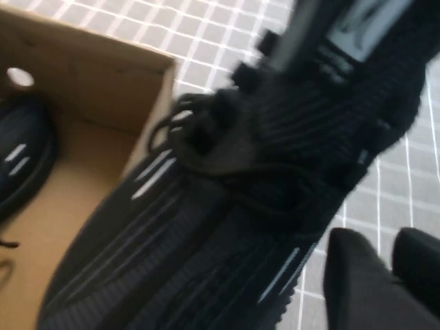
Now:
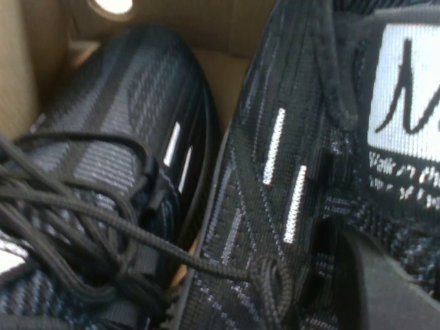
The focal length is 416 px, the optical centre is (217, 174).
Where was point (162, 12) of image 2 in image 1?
[44, 90]
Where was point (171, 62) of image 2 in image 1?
[33, 115]
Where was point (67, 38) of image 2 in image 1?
out of view
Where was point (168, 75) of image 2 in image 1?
[28, 120]
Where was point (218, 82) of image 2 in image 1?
[73, 131]
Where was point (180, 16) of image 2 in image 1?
[54, 93]
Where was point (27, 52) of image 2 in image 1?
out of view
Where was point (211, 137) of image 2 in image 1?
[48, 155]
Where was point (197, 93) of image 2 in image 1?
[44, 132]
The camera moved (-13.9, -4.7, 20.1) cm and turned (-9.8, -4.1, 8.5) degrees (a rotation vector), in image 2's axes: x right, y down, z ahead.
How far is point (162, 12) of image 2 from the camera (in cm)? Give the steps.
In image 1: (44, 90)
Lens distortion: small
With the camera's turn undone = (44, 90) rotated by (9.8, 4.1, -8.5) degrees = (55, 42)
Shift in x = 55 - 162 = -107 px
Pixels from centre = 55 - 217 = -162 px
Depth = (focal length × move right - pixels from centre × move ahead) / shift = (416 × (-13.9) - (-162) × 20.1) / (-107) = (-5782.4 - (-3256.2)) / (-107) = -2526.2 / (-107) = 23.6 cm
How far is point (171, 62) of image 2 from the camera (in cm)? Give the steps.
In image 1: (33, 115)
Lens distortion: small
With the camera's turn undone = (33, 115) rotated by (9.8, 4.1, -8.5) degrees = (50, 69)
Shift in x = 50 - 171 = -121 px
Pixels from centre = 50 - 217 = -167 px
Depth = (focal length × move right - pixels from centre × move ahead) / shift = (416 × (-13.9) - (-167) × 20.1) / (-121) = (-5782.4 - (-3356.7)) / (-121) = -2425.7 / (-121) = 20.0 cm
